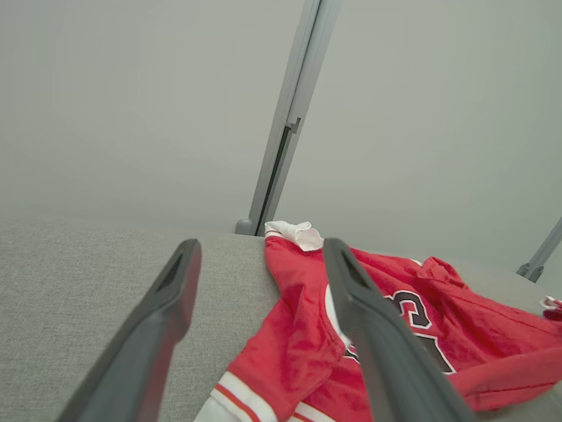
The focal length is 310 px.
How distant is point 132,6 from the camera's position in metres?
0.53

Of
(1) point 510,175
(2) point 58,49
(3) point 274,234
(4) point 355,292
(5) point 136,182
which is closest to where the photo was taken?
(4) point 355,292

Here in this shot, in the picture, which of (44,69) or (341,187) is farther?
(341,187)

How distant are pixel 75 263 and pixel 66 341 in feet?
0.32

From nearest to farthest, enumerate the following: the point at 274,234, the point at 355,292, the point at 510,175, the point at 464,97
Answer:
the point at 355,292 < the point at 274,234 < the point at 464,97 < the point at 510,175

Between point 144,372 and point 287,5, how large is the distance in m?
0.68

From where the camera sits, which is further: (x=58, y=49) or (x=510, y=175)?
(x=510, y=175)

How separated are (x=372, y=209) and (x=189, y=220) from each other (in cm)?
47.8

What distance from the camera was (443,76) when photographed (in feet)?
2.39

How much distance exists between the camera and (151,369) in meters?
0.06

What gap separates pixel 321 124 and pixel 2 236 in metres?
0.60

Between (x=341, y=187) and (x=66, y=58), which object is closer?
(x=66, y=58)

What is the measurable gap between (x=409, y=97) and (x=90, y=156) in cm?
71.0

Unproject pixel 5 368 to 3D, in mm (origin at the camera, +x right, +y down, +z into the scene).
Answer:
(-171, 97, 173)

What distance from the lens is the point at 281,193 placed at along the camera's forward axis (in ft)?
2.49

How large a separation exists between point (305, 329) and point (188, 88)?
1.795 feet

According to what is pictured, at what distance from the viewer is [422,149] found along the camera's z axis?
797mm

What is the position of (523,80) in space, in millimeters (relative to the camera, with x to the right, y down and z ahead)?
(604, -326, 781)

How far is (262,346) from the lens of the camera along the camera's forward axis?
216mm

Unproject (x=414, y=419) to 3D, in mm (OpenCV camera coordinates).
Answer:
(24, 38, 54)

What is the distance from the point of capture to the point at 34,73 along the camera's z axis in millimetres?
531

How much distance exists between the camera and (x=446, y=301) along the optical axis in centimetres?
32.7

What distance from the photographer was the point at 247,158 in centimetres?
70.2
